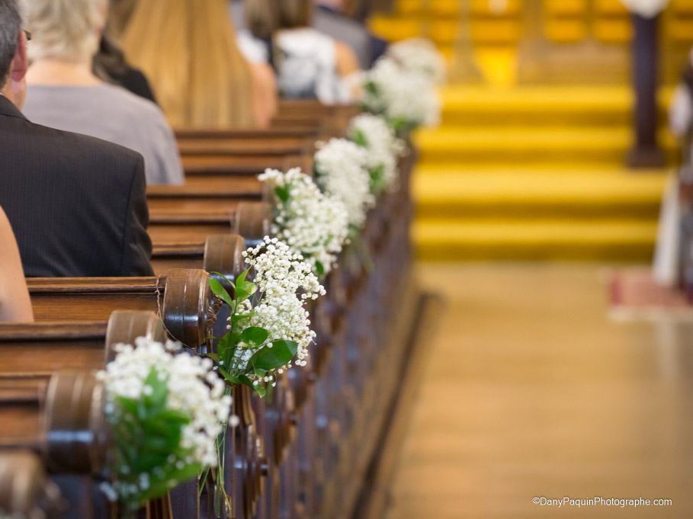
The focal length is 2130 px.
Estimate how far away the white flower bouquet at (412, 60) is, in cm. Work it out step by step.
Endpoints: (387, 49), (445, 76)
Physical size ≈ 34.0 cm
Apparent size = sqrt((445 - 387)^2 + (76 - 49)^2) = 64 px
Depth = focal length * physical size / apparent size = 2130 * 34.0 / 64 = 1131.6 cm
